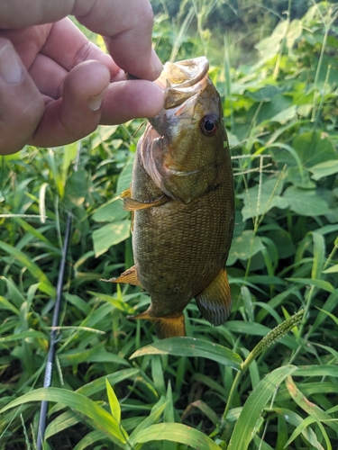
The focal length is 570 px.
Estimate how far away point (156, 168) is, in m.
0.372
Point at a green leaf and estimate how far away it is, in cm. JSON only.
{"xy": [192, 350], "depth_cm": 40.3}
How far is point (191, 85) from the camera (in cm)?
35.9
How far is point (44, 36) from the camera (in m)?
0.408
